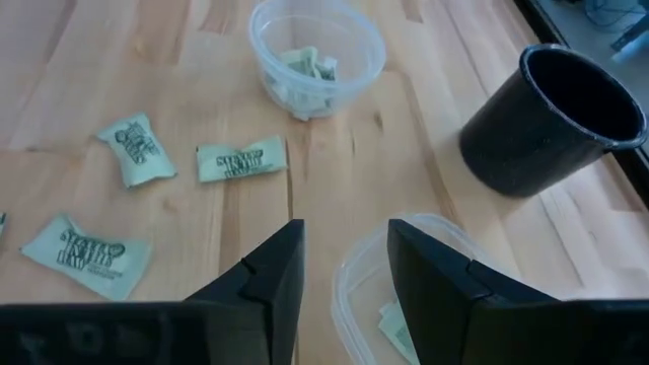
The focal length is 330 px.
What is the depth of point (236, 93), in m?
0.268
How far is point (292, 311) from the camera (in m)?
0.084
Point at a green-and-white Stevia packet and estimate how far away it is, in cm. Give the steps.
Location: (226, 162)
Edges: (198, 164), (284, 153)
Size in the image = sqrt((284 - 198)^2 + (164 - 153)^2) = 87 px
True size: about 6.1 cm
Distance = focal length * true size / size in the image = 330 * 6.1 / 87 = 23.1 cm
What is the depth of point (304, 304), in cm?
19.7
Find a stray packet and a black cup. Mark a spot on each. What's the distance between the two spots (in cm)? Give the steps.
Stray packet: at (104, 264), depth: about 18.1 cm
Black cup: at (562, 116), depth: about 21.1 cm
Gap in the image plane: about 28.9 cm
Depth gap = 21.1 - 18.1 = 3.0 cm
Straight-line distance = sqrt(gap in the image plane^2 + depth gap^2) = sqrt(28.9^2 + 3.0^2) = 29.1 cm
